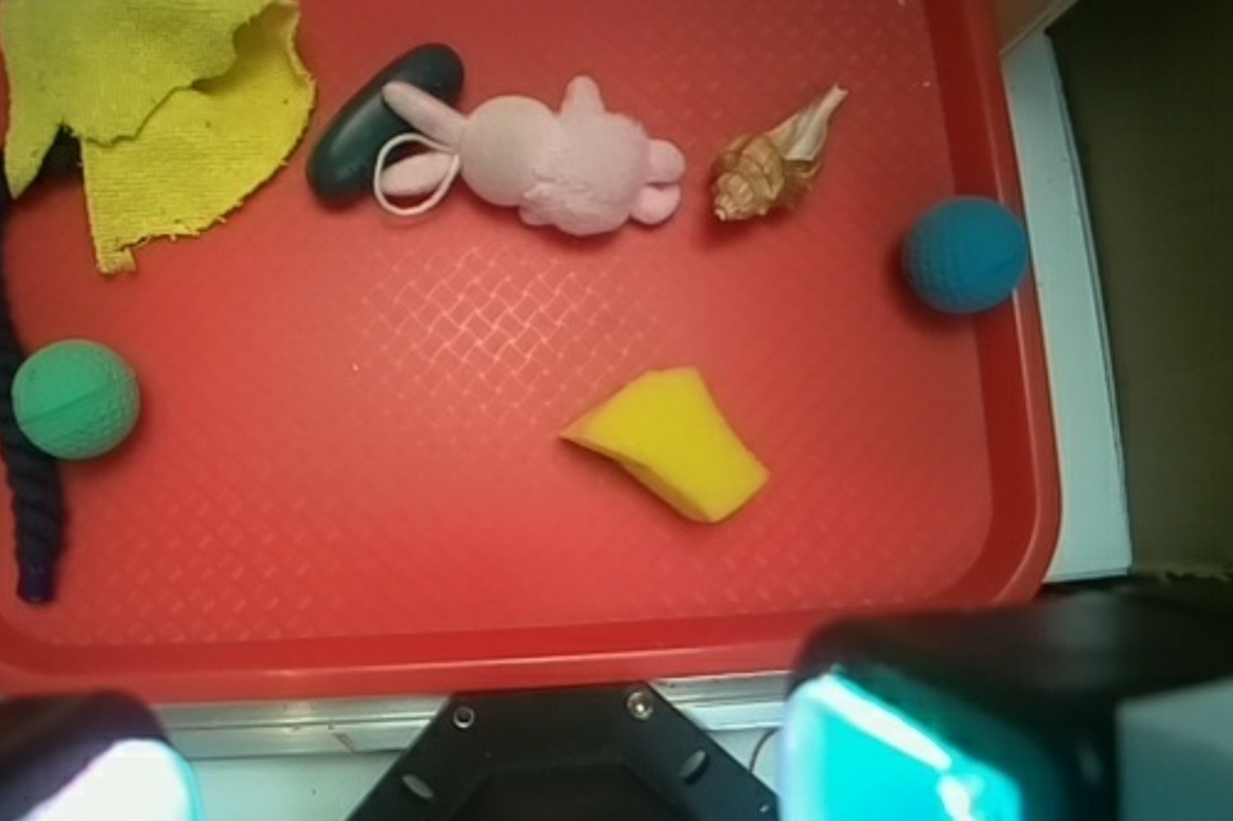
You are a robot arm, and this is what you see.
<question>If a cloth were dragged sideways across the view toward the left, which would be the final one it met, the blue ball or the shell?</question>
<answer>The shell.</answer>
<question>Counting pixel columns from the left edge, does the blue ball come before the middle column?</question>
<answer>No.</answer>
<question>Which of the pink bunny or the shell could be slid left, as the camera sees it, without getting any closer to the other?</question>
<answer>The pink bunny.</answer>
